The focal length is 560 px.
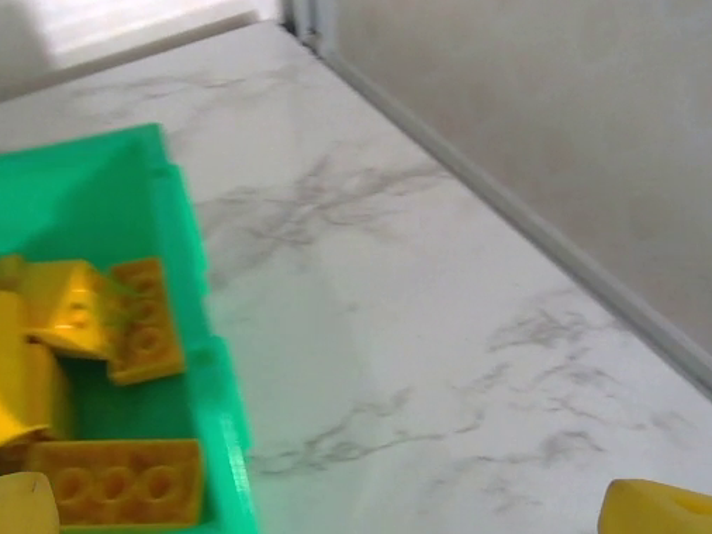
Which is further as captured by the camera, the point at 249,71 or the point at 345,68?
the point at 345,68

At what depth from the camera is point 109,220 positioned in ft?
0.818

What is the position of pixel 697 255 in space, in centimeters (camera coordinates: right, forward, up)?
(16.8, 28.1, 0.5)

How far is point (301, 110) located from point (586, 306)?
0.729ft

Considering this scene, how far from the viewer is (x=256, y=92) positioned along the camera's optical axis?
1.302 ft

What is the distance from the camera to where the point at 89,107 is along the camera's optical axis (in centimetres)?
38.4

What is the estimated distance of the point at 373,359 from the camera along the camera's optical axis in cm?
25.1

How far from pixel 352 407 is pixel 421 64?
0.281 meters

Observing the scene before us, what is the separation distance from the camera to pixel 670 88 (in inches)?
10.26

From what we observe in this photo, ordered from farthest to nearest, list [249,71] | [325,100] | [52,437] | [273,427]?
[249,71] → [325,100] → [273,427] → [52,437]

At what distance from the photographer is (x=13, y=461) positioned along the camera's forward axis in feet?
0.646

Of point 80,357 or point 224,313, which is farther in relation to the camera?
point 224,313

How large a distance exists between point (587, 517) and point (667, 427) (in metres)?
0.056

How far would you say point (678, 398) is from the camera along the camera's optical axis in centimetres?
24.0

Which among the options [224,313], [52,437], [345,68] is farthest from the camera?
[345,68]

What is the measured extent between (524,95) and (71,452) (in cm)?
30.2

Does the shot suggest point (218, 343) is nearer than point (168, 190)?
Yes

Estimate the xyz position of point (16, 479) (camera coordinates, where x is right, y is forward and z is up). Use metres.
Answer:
(-0.053, 0.082, -0.033)

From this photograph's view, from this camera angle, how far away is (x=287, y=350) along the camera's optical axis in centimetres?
25.3

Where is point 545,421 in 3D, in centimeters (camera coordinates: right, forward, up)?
(7.9, 23.2, -6.5)

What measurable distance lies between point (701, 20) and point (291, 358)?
22.3cm

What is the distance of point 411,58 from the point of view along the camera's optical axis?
42.4 cm

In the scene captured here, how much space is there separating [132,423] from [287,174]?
173 mm
